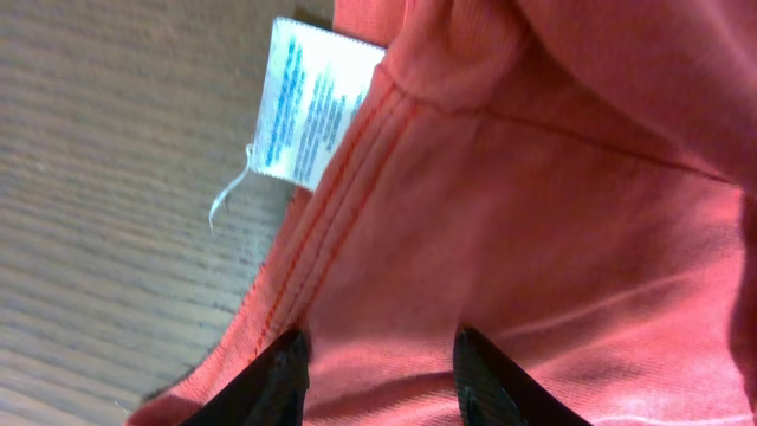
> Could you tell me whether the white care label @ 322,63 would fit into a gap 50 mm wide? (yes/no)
Yes.
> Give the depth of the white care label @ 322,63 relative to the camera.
About 0.079 m.
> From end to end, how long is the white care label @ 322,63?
About 0.033 m.
